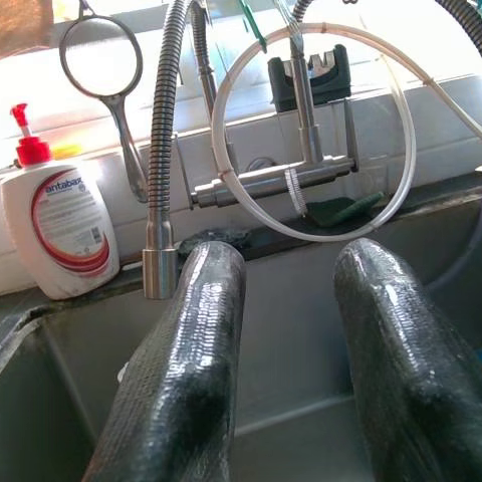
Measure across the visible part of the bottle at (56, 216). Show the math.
Physical size ~ 19.2 cm
Edge pixels: (12, 108), (87, 291)
Size in the image = sqrt((87 - 12)**2 + (291 - 108)**2) = 198 px
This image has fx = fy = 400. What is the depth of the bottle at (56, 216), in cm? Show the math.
Distance from the camera = focal length * physical size / size in the image = 400 * 19.2 / 198 = 38.8 cm
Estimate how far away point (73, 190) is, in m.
0.399
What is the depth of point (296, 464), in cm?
44.4
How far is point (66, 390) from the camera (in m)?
0.418
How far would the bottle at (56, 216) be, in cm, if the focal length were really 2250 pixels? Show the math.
Distance from the camera = focal length * physical size / size in the image = 2250 * 19.2 / 198 = 218.2 cm
